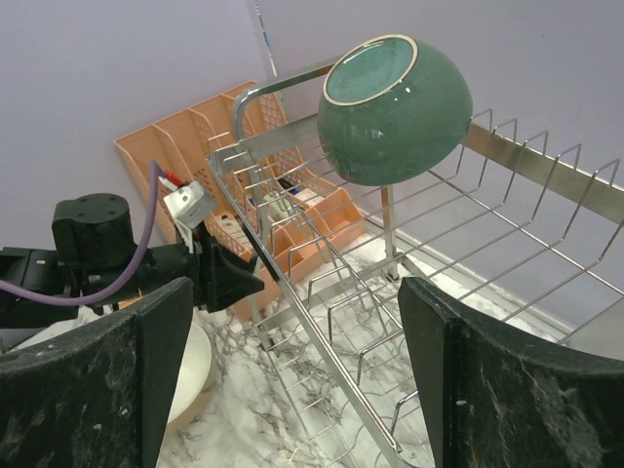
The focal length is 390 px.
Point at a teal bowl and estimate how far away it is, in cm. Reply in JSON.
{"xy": [395, 107], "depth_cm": 31.5}
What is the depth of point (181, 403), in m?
0.597
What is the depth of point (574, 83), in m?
0.429
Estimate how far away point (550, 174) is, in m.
0.312
